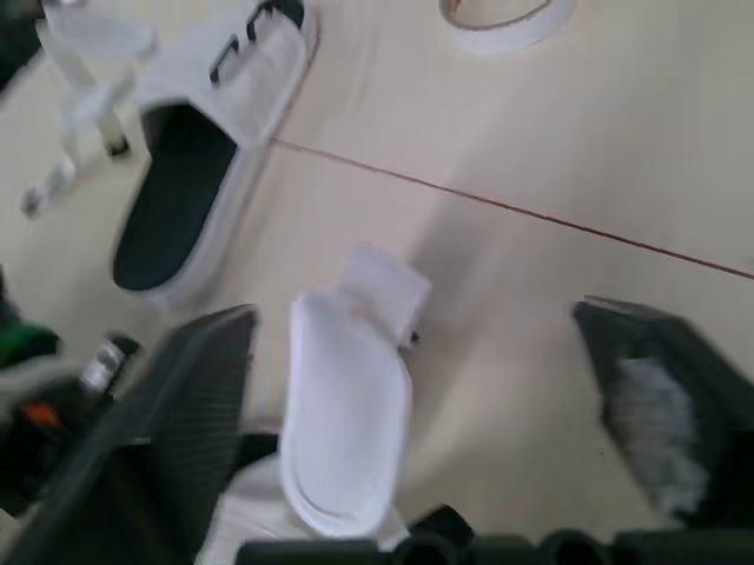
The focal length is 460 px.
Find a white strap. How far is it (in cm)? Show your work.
Position in the image: (509, 35)
Opposite edges: (449, 27), (557, 27)
Apparent span = 557 - 449 = 108 px
True span: about 6.3 cm
Distance = focal length * true span / apparent span = 460 * 6.3 / 108 = 26.8 cm
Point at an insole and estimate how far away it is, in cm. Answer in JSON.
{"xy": [192, 152], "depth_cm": 30.4}
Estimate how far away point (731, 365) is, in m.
0.07
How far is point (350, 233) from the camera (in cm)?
25.1
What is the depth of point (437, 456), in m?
0.18
